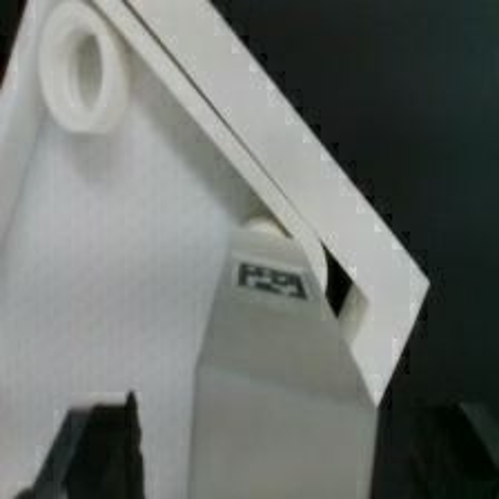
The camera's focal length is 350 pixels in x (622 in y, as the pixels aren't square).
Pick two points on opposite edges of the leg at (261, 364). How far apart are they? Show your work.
True size ≈ 3.1 cm
Edge pixels: (198, 361), (358, 371)
Apparent size = sqrt((358 - 198)^2 + (371 - 361)^2) = 160 px
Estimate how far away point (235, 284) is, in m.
0.10
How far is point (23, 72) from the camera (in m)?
0.17
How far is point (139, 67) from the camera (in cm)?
18.3
